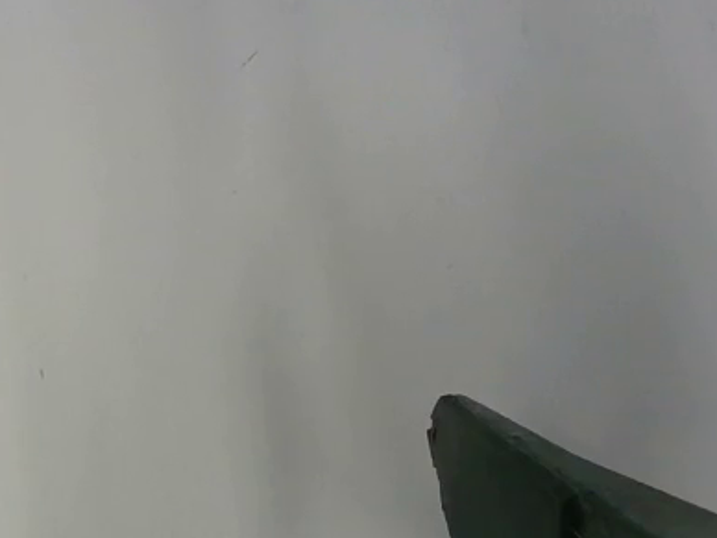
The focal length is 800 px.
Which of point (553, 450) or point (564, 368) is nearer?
point (553, 450)

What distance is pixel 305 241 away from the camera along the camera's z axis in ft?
1.03

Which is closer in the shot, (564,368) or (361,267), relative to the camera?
(564,368)

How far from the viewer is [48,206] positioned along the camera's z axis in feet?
1.17

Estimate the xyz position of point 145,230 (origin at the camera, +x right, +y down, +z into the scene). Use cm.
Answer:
(-9.2, -1.7, 33.7)

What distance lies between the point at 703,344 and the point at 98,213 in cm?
23.9

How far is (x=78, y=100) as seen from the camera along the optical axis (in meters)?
0.37

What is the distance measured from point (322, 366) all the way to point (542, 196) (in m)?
0.10

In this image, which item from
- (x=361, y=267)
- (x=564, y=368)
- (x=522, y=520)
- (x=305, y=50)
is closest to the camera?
(x=522, y=520)

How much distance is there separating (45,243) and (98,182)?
0.04 m

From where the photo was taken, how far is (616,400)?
0.27m

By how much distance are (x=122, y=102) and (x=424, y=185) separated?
149 mm

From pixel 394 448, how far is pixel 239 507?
0.06 meters

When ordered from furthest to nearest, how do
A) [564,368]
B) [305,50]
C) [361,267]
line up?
[305,50] → [361,267] → [564,368]

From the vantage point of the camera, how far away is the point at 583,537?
95 millimetres

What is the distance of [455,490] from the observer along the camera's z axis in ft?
0.46

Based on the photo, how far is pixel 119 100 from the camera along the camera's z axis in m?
0.36

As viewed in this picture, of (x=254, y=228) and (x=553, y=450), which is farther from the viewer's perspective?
(x=254, y=228)

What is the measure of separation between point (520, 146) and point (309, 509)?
14.9cm

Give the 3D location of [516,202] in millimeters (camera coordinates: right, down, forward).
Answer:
(53, -23, 295)

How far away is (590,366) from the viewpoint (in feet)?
0.89

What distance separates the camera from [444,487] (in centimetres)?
14.8

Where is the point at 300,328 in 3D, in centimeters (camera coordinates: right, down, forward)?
(-2.3, 2.3, 30.5)
